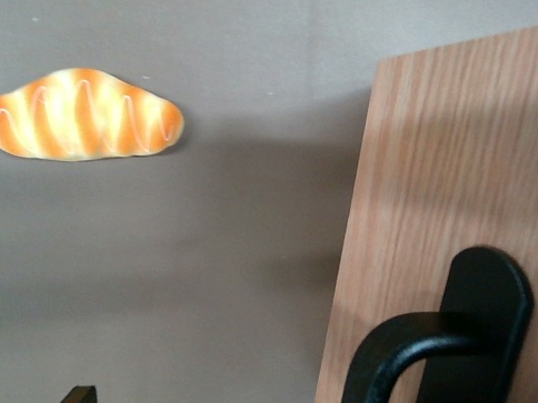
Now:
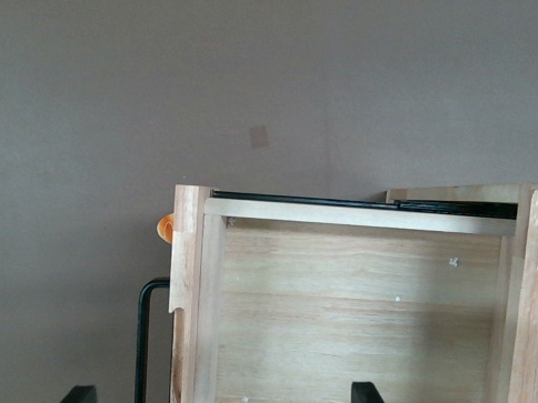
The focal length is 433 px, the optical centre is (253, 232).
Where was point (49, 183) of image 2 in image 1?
out of view
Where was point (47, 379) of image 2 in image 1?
out of view
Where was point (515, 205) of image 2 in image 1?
out of view
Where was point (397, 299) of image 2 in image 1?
hidden
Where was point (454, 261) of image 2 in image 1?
out of view
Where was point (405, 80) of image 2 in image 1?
out of view
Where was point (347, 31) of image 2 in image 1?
out of view
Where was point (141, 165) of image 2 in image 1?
out of view
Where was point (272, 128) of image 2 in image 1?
out of view
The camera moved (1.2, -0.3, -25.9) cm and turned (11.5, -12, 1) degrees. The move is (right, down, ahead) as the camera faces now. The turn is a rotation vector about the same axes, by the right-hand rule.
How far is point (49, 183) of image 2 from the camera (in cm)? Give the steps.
Same point in image 1: out of view, so can't triangulate
Estimated depth ~ 61.0 cm
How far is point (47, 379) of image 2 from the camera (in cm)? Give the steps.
Same point in image 1: out of view, so can't triangulate
Estimated depth ~ 63.6 cm
